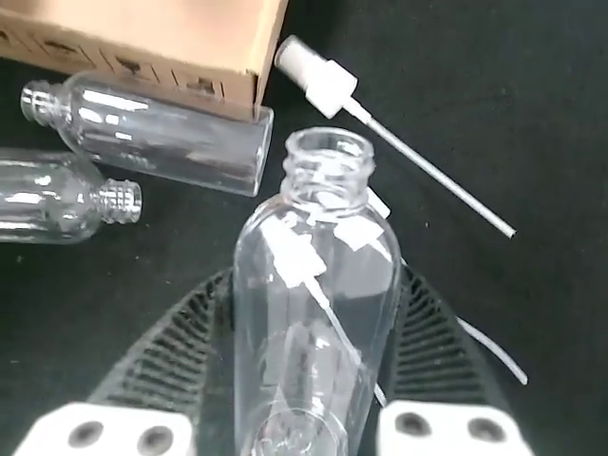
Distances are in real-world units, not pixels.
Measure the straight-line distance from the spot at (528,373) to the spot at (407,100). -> 15.6 cm
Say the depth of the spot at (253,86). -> 18.4 cm
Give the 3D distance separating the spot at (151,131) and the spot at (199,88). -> 3.0 cm
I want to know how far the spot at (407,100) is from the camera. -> 23.6 cm
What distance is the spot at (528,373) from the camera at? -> 22.1 cm
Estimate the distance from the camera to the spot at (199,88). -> 19.4 cm
